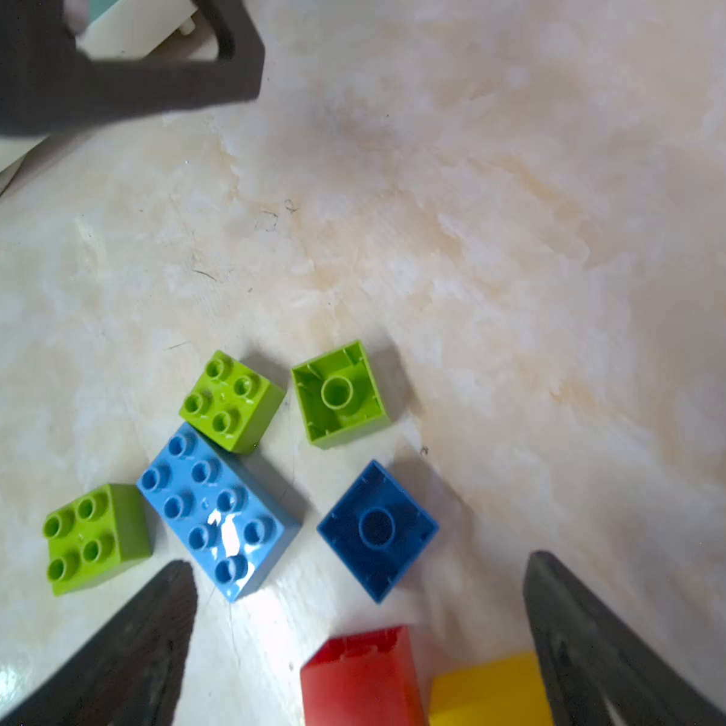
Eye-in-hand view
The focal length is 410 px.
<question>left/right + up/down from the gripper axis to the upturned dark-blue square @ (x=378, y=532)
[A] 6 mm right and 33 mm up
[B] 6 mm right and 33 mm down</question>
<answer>B</answer>
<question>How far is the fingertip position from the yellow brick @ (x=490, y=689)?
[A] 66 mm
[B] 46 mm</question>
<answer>A</answer>
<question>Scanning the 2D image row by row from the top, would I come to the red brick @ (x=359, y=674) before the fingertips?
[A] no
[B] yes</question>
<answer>A</answer>
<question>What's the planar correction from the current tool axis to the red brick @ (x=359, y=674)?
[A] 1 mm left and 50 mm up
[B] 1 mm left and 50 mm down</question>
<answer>B</answer>
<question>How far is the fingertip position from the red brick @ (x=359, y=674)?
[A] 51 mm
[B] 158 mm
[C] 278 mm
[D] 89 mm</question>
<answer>A</answer>
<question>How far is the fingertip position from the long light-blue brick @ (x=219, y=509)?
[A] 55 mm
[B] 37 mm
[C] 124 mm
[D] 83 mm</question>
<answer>D</answer>
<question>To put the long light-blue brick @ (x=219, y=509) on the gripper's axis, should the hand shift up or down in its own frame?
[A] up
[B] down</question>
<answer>B</answer>
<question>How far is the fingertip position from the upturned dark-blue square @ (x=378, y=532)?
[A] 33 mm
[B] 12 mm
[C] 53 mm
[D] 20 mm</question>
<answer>C</answer>
